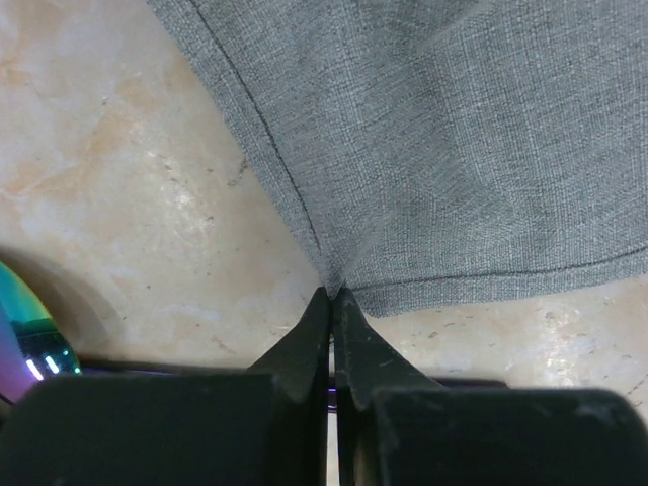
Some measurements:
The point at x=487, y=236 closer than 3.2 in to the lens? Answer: nope
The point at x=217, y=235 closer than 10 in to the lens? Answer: yep
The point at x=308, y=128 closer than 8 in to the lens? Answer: yep
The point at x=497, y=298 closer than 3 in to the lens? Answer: nope
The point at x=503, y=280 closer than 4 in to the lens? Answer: nope
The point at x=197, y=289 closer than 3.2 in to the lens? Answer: nope
